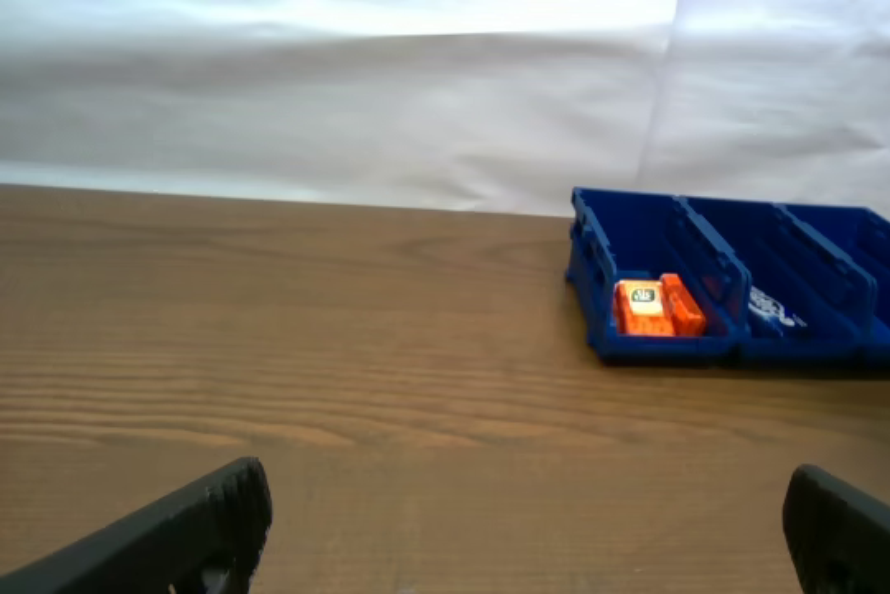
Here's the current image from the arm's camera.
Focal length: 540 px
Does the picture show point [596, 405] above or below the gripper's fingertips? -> Above.
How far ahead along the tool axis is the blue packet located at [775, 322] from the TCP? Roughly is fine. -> 12 in.
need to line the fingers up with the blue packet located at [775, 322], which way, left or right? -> Right.
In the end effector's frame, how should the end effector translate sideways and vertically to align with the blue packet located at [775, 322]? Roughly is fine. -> Right by 7 in, down by 5 in.
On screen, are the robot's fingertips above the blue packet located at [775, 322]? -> No.
